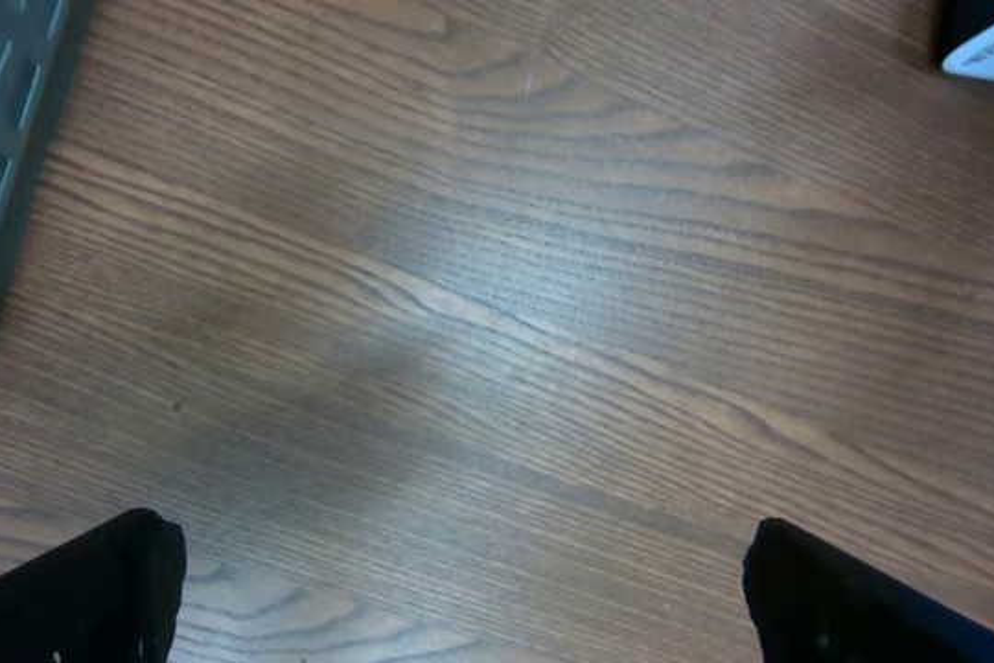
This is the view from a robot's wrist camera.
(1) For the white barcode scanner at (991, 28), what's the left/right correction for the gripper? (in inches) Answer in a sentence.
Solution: The left/right gap between the gripper fingers and the white barcode scanner at (991, 28) measures 10.1 inches to the right.
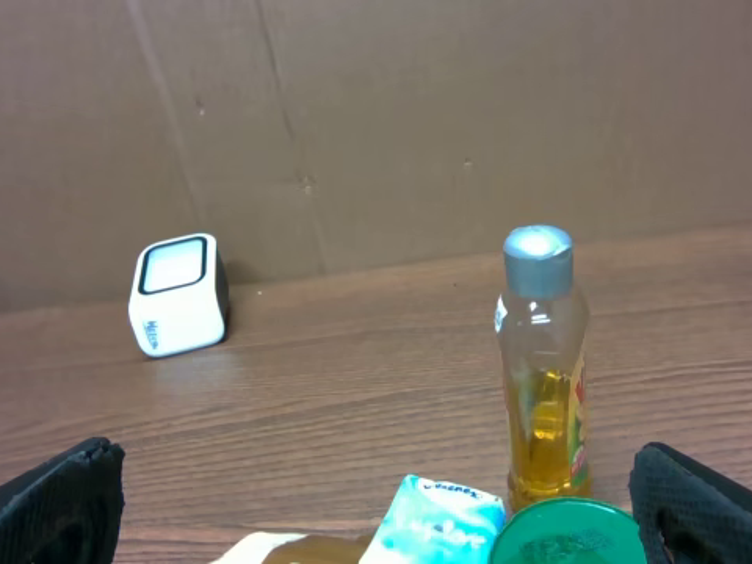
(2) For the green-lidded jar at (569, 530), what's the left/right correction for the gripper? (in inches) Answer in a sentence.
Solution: The left/right gap between the gripper fingers and the green-lidded jar at (569, 530) measures 2.7 inches to the right.
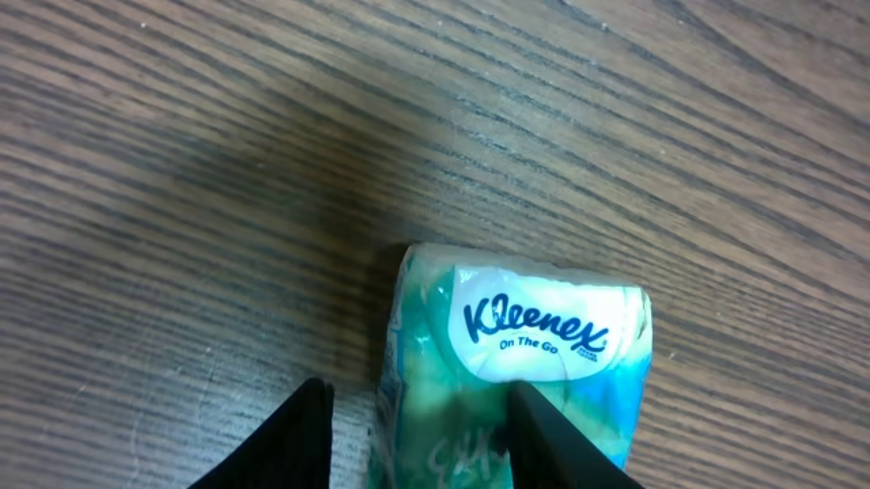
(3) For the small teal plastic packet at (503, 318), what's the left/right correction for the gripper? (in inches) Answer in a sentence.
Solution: The left/right gap between the gripper fingers and the small teal plastic packet at (503, 318) measures 0.6 inches to the right.
